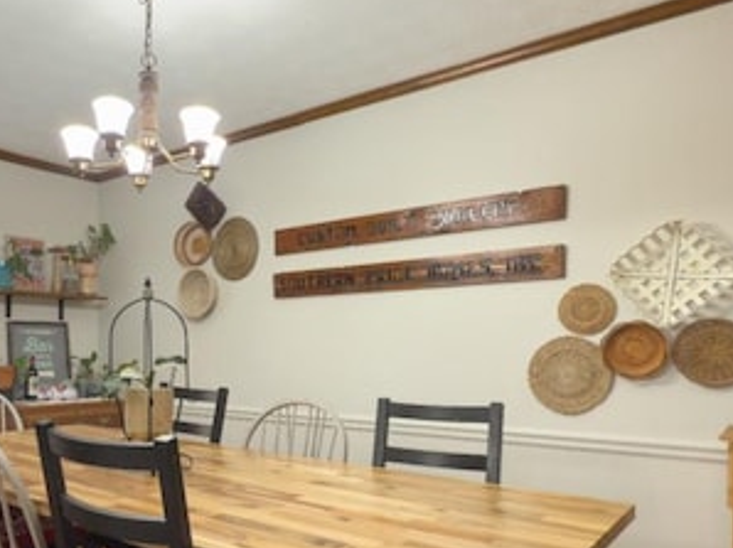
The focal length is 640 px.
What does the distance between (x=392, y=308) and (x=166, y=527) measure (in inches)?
90.6

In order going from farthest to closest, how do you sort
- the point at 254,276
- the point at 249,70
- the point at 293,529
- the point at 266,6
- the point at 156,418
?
1. the point at 254,276
2. the point at 249,70
3. the point at 266,6
4. the point at 156,418
5. the point at 293,529

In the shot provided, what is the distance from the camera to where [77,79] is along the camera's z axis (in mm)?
2985

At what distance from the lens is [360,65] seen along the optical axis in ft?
10.3

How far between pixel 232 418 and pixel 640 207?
92.6 inches

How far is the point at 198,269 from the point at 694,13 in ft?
8.76

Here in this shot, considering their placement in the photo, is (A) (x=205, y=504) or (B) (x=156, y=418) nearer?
(A) (x=205, y=504)

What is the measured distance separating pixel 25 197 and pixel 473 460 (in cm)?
343

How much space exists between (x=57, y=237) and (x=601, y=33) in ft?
11.0

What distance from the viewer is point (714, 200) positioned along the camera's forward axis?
2.73m

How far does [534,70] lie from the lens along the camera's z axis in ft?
10.2

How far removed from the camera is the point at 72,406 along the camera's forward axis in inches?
141

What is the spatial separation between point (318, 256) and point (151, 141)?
1.59 metres

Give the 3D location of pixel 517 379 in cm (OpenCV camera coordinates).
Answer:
(62, 49, 298)

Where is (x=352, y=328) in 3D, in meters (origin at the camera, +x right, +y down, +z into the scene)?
(-0.10, 0.30, 3.41)

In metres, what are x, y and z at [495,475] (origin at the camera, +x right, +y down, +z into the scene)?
(0.37, 0.62, 2.00)

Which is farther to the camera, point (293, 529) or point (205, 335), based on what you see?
point (205, 335)

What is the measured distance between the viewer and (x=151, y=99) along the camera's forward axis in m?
2.05

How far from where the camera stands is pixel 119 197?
4.45 metres

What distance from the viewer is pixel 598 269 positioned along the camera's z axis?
9.45 feet

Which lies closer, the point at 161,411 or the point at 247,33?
the point at 161,411

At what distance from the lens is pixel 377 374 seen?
10.9ft

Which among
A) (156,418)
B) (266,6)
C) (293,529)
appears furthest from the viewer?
(266,6)
